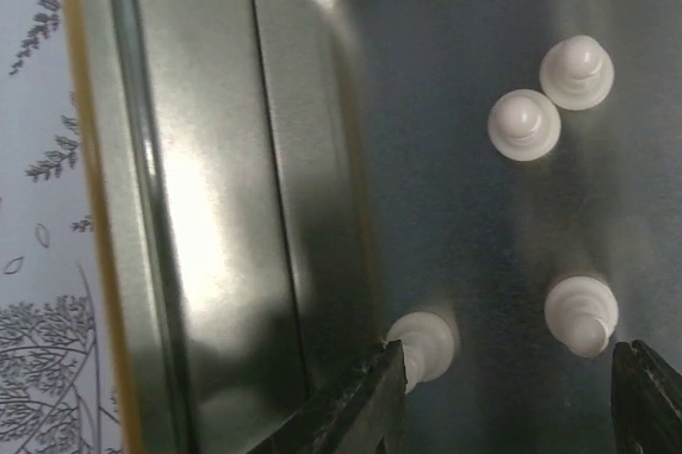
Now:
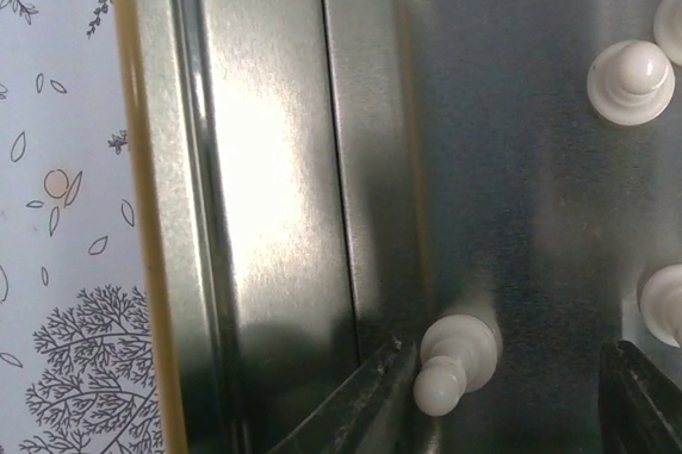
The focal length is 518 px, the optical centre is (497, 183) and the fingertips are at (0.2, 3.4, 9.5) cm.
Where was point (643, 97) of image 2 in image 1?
[526, 138]
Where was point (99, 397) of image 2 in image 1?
[9, 407]
